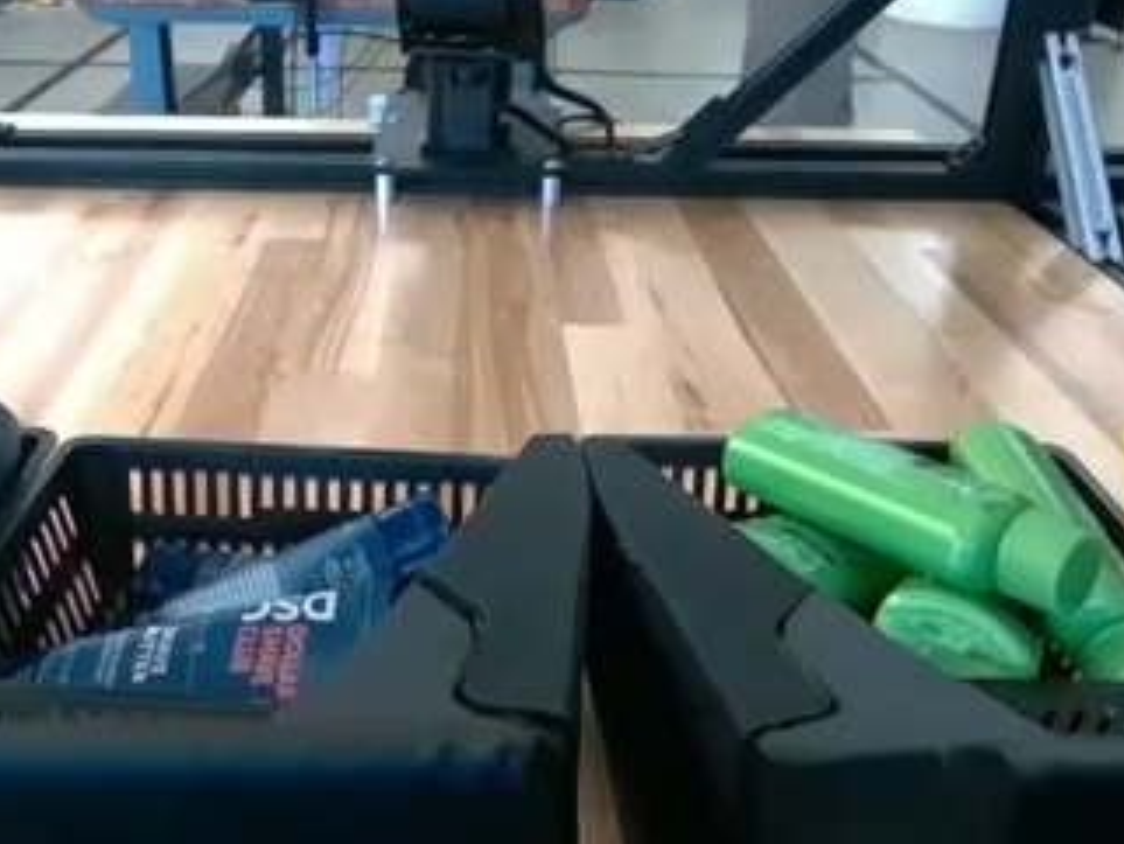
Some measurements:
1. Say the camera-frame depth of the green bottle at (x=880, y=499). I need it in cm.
30 cm
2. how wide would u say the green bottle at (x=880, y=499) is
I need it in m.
0.03 m
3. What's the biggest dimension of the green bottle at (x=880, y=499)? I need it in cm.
10 cm
